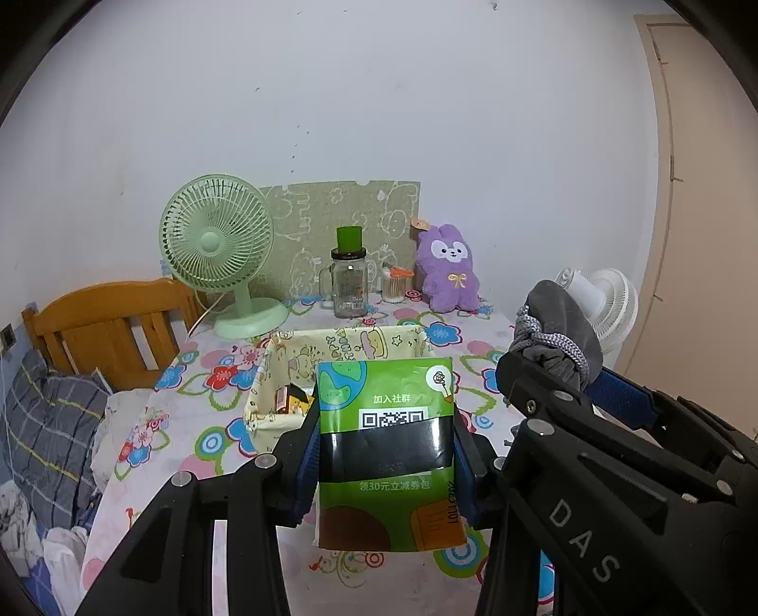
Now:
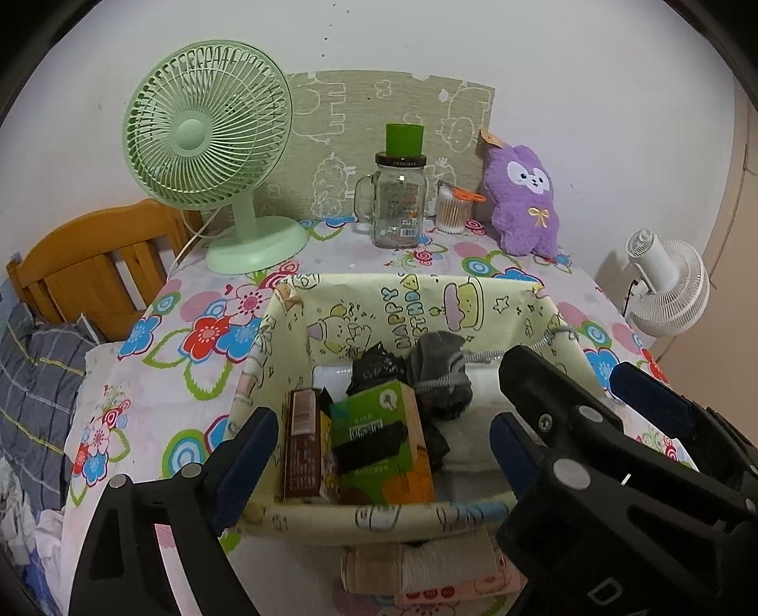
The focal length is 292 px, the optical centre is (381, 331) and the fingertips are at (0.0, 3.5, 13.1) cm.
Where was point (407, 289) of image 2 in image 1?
[339, 336]
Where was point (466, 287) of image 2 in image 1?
[373, 333]
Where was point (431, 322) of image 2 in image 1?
[356, 355]
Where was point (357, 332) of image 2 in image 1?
[316, 363]
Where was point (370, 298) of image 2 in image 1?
[321, 342]
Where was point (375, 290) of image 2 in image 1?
[323, 338]
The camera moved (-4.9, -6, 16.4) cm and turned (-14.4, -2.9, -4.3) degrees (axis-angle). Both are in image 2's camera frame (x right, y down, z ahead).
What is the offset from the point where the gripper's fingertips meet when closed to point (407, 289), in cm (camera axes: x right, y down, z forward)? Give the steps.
In image 1: (339, 336)
Lens distortion: small
With the camera's turn undone = (339, 336) rotated by (14.4, 2.9, 4.3) degrees = (356, 259)
Parallax in x = 356 - 407 = -51 px
Pixels from centre = 356 - 381 = -25 px
Depth = (focal length * move right - pixels from centre * move ahead) / parallax = (292 * (-4.9) - (-25) * 16.4) / (-51) = (-1430.8 - (-410)) / (-51) = -1020.8 / (-51) = 20.0 cm
Right of the camera = (x - centre x) * depth / focal length = (407 - 381) * 20.0 / 292 = 1.8 cm
Down from the camera = (y - centre y) * depth / focal length = (289 - 331) * 20.0 / 292 = -2.9 cm
Offset = (right, down, depth) - fingertips = (1.8, -2.9, 20.0) - (0.0, 3.5, 13.1) = (1.8, -6.4, 6.9) cm
Between the fingers? no
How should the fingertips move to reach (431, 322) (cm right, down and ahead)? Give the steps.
In image 1: (356, 355)
Lens distortion: small
With the camera's turn undone = (356, 355) rotated by (14.4, 2.9, 4.3) degrees = (372, 280)
Parallax in x = 372 - 431 = -59 px
Pixels from centre = 372 - 381 = -9 px
Depth = (focal length * move right - pixels from centre * move ahead) / parallax = (292 * (-4.9) - (-9) * 16.4) / (-59) = (-1430.8 - (-147.6)) / (-59) = -1283.2 / (-59) = 21.7 cm
Right of the camera = (x - centre x) * depth / focal length = (431 - 381) * 21.7 / 292 = 3.7 cm
Down from the camera = (y - centre y) * depth / focal length = (322 - 331) * 21.7 / 292 = -0.7 cm
Offset = (right, down, depth) - fingertips = (3.7, -0.7, 21.7) - (0.0, 3.5, 13.1) = (3.7, -4.2, 8.6) cm
Between the fingers? no
